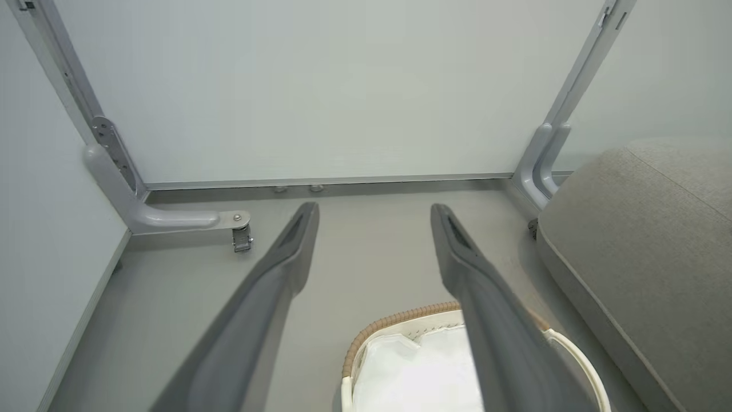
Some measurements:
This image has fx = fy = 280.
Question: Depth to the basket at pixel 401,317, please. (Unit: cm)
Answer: 36.6

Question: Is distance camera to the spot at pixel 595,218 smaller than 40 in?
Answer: yes

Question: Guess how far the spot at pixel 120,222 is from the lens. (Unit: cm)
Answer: 46.9

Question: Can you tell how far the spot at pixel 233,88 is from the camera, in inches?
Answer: 19.5

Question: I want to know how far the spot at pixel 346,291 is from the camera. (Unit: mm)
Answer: 544

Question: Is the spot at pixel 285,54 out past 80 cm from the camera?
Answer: no

